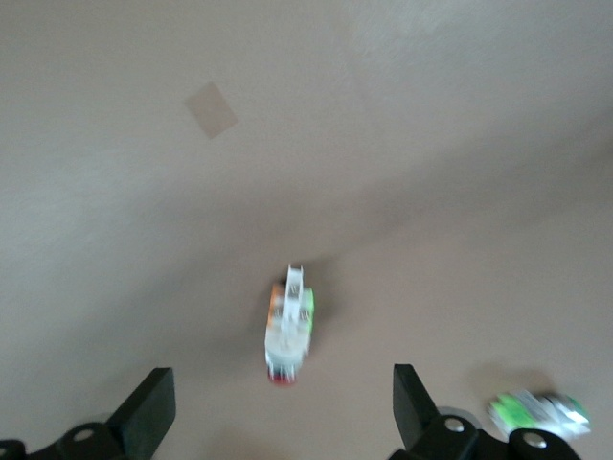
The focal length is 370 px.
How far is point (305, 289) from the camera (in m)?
0.276
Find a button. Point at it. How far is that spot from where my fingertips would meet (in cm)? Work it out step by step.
Where the fingertips would meet: at (286, 374), depth ≈ 16.4 cm
Button: at (286, 332), depth ≈ 25.6 cm
Forward = object depth - fingertip depth = 25.6 - 16.4 = 9.2 cm
Right of the fingertips ≈ -0.5 cm
Down from the fingertips ≈ 0.5 cm
Distance = √(forward² + right² + down²) = √(9.2² + (-0.5)² + 0.5²) = 9.2 cm
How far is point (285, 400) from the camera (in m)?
0.309
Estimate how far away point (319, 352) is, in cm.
29.7
